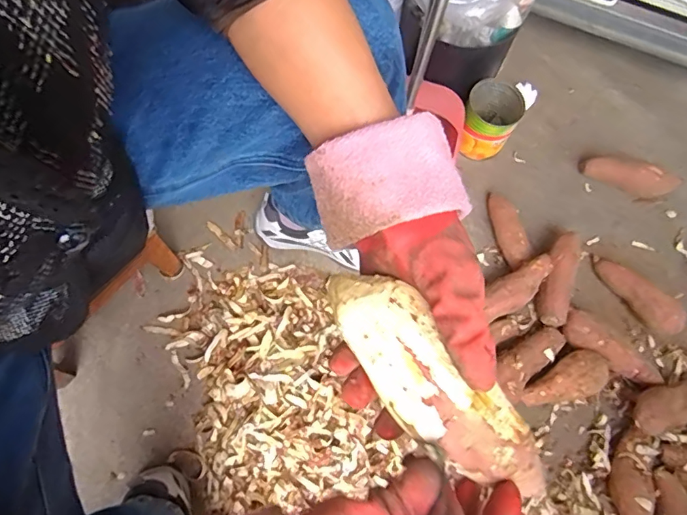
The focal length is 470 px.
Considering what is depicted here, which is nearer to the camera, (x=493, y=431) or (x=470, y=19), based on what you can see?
(x=493, y=431)

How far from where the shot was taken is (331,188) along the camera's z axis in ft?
1.015

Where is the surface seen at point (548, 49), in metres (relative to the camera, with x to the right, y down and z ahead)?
(0.450, -0.455, 1.018)

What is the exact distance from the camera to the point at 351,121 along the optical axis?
1.027ft

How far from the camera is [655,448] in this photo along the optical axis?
0.709 meters

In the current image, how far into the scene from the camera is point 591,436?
73.5 cm

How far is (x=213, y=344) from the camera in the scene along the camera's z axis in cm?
76.8

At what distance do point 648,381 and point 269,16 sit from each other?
2.581 feet

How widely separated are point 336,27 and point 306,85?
0.043m

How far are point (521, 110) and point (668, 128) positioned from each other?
0.357 metres

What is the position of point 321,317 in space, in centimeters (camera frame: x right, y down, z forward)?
(-3.7, 10.2, 79.3)

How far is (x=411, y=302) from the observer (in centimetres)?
29.3

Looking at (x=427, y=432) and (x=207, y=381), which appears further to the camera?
(x=207, y=381)

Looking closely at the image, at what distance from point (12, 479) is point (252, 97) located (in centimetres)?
33.7

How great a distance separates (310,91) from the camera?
0.314 metres

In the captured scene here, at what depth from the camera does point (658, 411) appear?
2.274 ft

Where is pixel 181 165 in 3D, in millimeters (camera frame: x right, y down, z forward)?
(-149, -84, 432)

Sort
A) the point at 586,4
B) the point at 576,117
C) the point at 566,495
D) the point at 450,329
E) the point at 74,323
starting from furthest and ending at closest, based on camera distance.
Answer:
1. the point at 576,117
2. the point at 586,4
3. the point at 566,495
4. the point at 74,323
5. the point at 450,329

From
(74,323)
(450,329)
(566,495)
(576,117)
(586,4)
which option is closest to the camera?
(450,329)

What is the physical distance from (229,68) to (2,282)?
266mm

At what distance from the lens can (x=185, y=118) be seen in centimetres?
40.4

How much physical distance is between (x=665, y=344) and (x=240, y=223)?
0.777 metres

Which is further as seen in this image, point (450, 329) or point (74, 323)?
point (74, 323)
